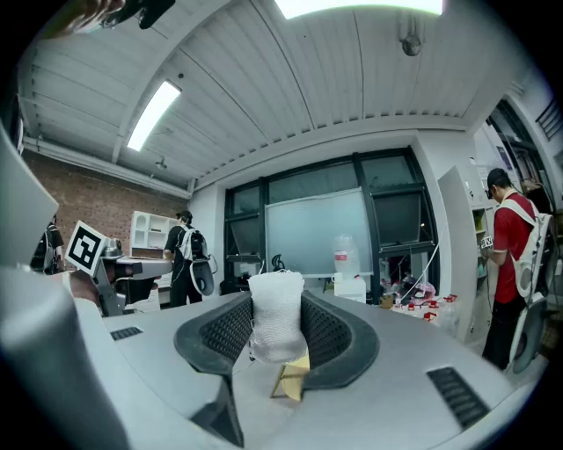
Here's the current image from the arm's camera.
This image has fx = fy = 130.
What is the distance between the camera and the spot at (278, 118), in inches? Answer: 58.2 in
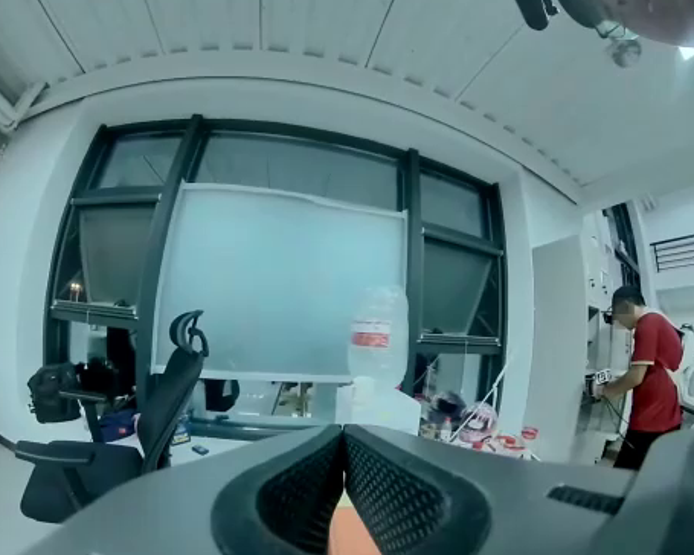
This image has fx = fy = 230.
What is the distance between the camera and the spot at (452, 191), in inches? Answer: 79.5 in
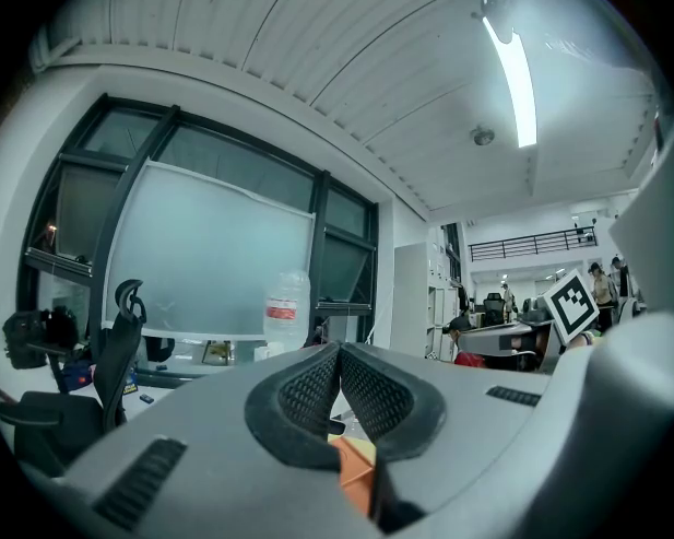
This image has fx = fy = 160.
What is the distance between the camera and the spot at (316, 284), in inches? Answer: 60.6 in
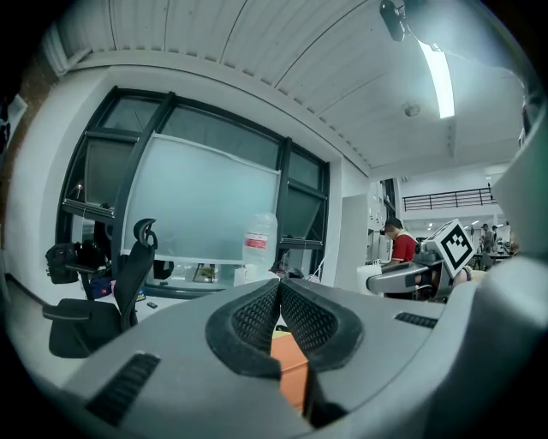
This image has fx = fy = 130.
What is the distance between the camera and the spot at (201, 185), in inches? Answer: 48.3 in
